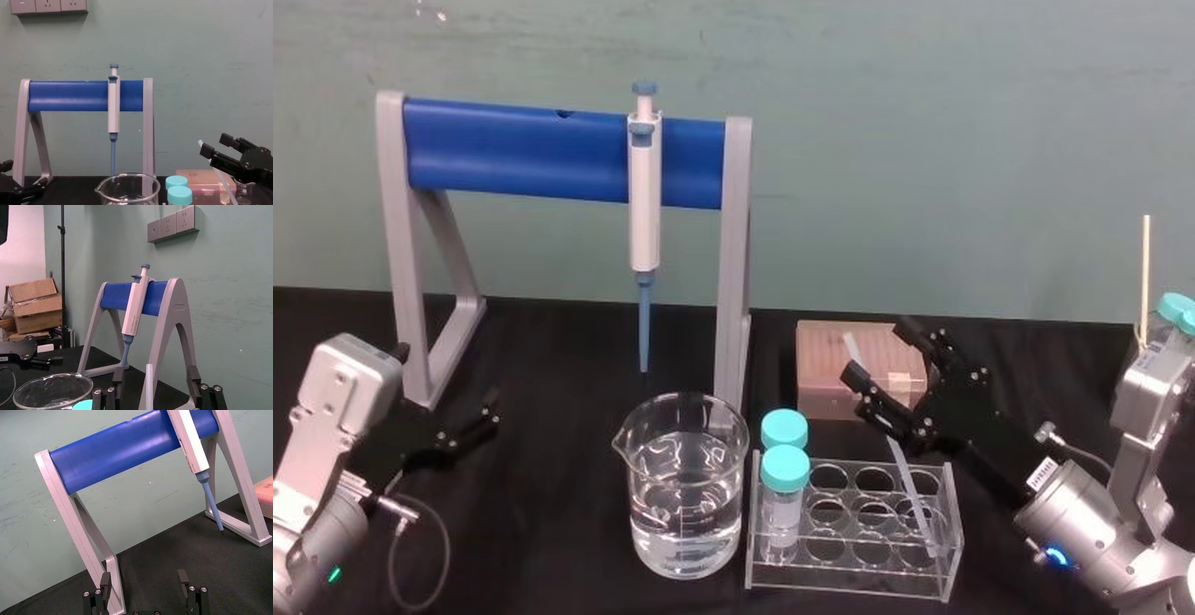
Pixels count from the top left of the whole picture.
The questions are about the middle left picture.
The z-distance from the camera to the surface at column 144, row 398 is 0.32 meters.
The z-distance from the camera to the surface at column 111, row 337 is 1.30 meters.
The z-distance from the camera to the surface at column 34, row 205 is 2.38 meters.
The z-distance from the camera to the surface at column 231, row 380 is 0.66 meters.
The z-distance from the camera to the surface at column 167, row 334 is 0.33 meters.
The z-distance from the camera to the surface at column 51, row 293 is 1.80 meters.
